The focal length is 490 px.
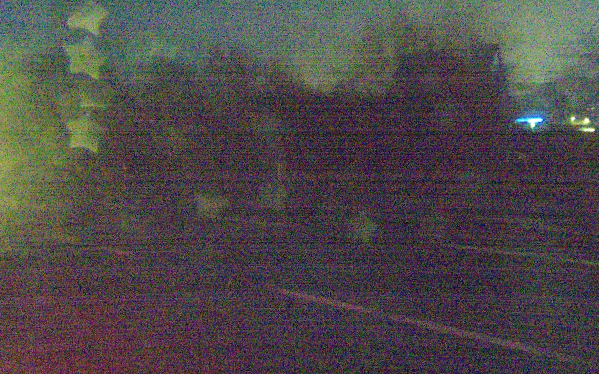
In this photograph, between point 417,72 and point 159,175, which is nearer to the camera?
point 417,72

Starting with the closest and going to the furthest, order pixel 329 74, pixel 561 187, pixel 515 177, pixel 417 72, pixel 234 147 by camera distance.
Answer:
pixel 561 187 < pixel 515 177 < pixel 417 72 < pixel 329 74 < pixel 234 147

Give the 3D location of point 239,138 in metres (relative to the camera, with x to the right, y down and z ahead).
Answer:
(-3.91, -3.11, 31.58)

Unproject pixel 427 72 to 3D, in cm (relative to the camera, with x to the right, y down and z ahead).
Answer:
(702, -611, 2602)

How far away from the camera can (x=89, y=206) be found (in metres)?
15.1

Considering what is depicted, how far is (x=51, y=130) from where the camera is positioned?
187 feet

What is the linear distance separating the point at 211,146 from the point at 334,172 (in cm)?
1158

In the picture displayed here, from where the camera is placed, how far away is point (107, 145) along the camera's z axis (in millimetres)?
42688

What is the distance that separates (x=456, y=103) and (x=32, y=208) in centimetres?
1814

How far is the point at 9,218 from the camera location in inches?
483

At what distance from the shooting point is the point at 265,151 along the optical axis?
101 feet

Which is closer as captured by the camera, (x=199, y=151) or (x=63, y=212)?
(x=63, y=212)

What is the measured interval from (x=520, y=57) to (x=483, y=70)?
68.4 inches

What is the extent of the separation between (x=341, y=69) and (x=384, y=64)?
3.32 meters

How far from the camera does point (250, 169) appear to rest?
1221 inches

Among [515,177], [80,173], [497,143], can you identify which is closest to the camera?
[515,177]

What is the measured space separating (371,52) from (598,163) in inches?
519

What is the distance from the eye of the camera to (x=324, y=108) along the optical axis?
94.4 ft

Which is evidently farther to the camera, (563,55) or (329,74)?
(329,74)

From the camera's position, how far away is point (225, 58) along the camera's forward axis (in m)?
37.5

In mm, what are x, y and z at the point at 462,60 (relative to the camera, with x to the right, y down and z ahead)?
(8061, -6060, 23384)

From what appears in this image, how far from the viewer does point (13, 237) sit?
9.56 m

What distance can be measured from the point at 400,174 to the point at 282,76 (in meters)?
10.3
